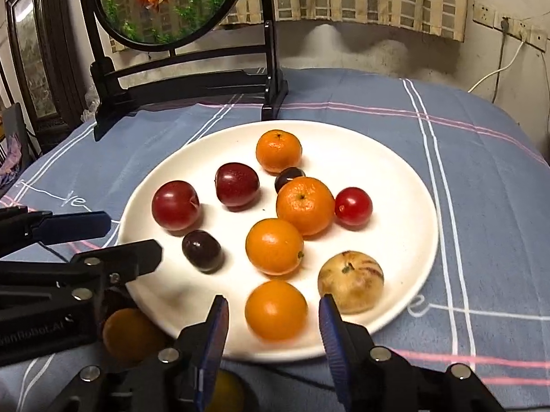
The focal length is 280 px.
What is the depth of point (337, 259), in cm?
16.5
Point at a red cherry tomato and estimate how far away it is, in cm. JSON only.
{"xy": [352, 206], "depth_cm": 20.0}
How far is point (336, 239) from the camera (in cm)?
20.9
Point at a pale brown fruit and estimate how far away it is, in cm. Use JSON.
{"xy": [350, 282], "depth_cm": 15.0}
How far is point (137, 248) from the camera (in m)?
0.128
